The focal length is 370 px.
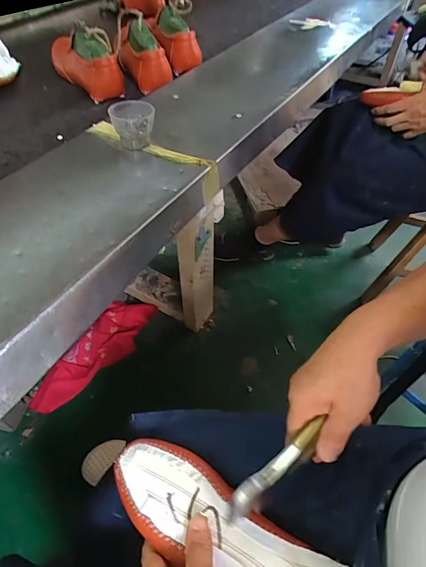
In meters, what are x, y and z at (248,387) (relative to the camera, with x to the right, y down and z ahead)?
(0.101, 0.296, 1.047)

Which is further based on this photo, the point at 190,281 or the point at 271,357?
the point at 271,357

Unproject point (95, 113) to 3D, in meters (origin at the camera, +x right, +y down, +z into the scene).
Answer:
(-0.223, -0.321, 0.698)

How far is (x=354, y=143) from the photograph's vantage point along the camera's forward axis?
914mm

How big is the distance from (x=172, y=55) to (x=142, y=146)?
38.7 centimetres

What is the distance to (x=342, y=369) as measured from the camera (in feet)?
1.10

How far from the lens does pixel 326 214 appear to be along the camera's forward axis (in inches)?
36.33

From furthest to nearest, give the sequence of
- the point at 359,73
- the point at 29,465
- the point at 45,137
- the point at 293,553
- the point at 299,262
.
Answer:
the point at 359,73 → the point at 299,262 → the point at 29,465 → the point at 45,137 → the point at 293,553

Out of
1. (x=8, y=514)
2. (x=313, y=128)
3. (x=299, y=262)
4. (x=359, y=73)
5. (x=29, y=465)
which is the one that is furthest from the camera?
(x=359, y=73)

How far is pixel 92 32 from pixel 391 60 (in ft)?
7.54

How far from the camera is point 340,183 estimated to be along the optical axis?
885 mm

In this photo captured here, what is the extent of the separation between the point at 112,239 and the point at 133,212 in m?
0.05

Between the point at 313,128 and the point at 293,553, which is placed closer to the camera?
the point at 293,553

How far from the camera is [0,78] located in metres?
0.74

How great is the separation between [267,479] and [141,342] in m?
0.81

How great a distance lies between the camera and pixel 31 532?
0.78m

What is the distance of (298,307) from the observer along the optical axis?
3.972 ft

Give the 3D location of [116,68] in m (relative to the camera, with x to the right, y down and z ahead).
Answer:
(-0.185, -0.412, 0.707)

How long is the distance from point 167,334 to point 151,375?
0.421 feet

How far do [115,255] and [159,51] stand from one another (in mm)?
519

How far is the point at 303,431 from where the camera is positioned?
351mm

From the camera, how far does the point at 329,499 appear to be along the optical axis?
367 millimetres

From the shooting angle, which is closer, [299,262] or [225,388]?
[225,388]
